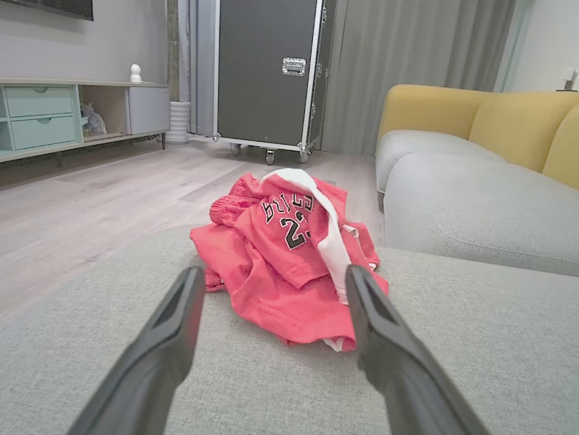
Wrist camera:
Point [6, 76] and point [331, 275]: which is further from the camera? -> Point [6, 76].
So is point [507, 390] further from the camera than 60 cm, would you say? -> No.
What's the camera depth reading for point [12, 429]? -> Around 18.8 cm.
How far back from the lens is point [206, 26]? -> Around 346.9 cm.
